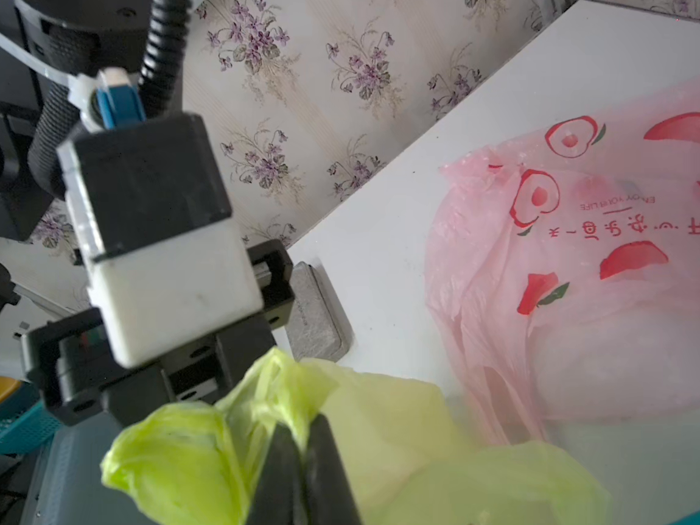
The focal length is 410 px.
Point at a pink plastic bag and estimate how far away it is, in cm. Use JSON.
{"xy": [652, 248], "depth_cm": 38.7}
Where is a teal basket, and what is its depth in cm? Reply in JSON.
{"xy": [19, 436], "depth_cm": 82.8}
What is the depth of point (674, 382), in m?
0.328
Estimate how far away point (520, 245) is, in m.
0.469
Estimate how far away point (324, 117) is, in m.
0.715
